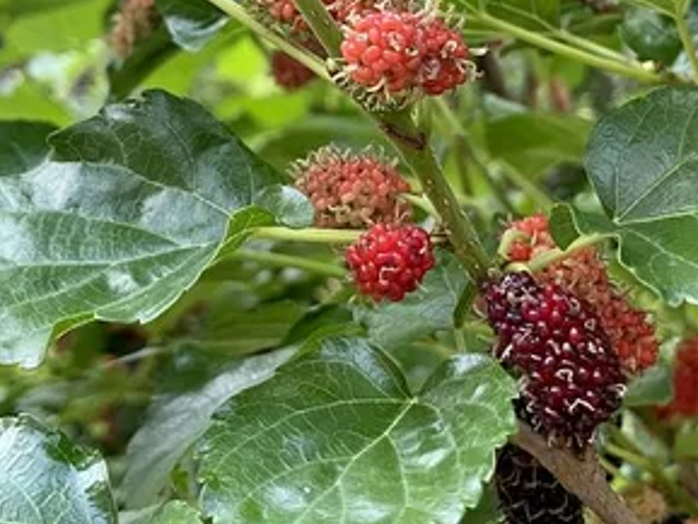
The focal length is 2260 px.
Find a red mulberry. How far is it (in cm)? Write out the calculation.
Position in the image: (554, 356)
Endpoints: (505, 276), (595, 431)
Size in the image = sqrt((595 - 505)**2 + (431 - 276)**2) = 179 px
Real size ~ 2.5 cm
Distance from the camera = focal length * real size / size in the image = 2260 * 2.5 / 179 = 31.6 cm
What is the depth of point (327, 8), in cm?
33.4
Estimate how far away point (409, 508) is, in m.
0.296
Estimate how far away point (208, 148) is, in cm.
35.1
